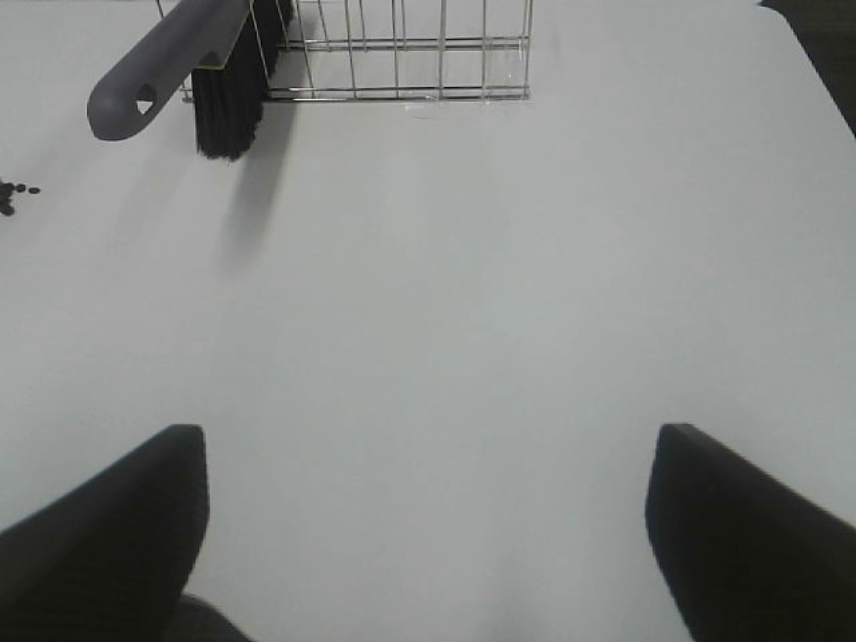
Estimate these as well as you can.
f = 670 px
> How far must the end effector travel sideways and vertically to aim directly at the brush handle at (197, 32)?
[1] left: 0.143 meters; up: 0.077 meters
[2] right: 0.143 meters; up: 0.077 meters
[3] right: 0.143 meters; down: 0.077 meters
[4] left: 0.143 meters; down: 0.077 meters
1
> What's the approach distance from the fingertips to the brush handle at (197, 32)?
[1] 0.374 meters
[2] 0.627 meters
1
